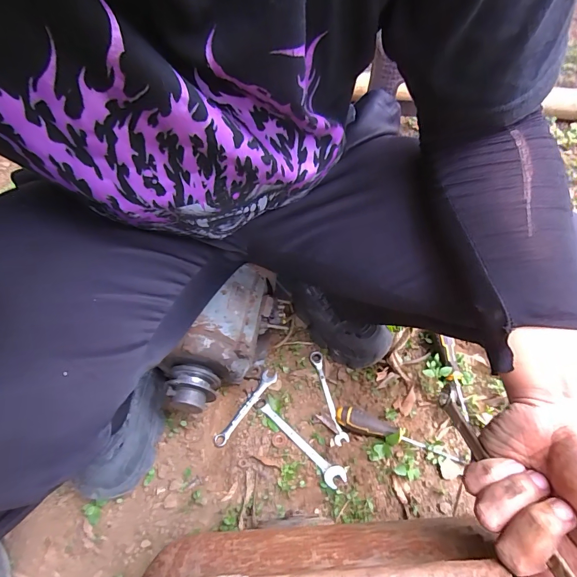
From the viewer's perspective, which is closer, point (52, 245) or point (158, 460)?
point (52, 245)

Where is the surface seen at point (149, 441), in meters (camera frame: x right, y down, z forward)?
(-0.204, 0.225, 0.537)

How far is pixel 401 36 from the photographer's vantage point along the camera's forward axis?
0.819ft

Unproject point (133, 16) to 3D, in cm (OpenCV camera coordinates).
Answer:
(-7.9, -13.8, 18.5)

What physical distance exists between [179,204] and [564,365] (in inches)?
11.58

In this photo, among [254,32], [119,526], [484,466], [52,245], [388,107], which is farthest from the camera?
[119,526]

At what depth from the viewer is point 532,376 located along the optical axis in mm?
249

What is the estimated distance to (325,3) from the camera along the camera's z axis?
0.204 metres

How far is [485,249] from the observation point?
280 millimetres

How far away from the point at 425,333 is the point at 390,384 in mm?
114

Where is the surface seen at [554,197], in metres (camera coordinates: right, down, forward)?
(0.198, -0.068, 0.272)

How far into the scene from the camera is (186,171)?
25.9 centimetres

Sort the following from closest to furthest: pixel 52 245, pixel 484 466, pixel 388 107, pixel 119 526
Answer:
pixel 484 466 < pixel 52 245 < pixel 388 107 < pixel 119 526

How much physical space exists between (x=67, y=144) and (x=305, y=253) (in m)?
0.264

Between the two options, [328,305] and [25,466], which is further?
[328,305]

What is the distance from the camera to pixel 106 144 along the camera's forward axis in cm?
22.6

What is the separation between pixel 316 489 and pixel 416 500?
0.135 m

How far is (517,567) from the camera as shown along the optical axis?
0.208m

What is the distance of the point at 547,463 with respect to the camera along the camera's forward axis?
0.754 ft

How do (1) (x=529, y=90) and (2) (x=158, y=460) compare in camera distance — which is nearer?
(1) (x=529, y=90)

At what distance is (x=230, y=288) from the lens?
1.773 feet

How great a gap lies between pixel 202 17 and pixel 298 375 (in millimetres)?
515

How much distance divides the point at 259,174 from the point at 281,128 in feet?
0.126
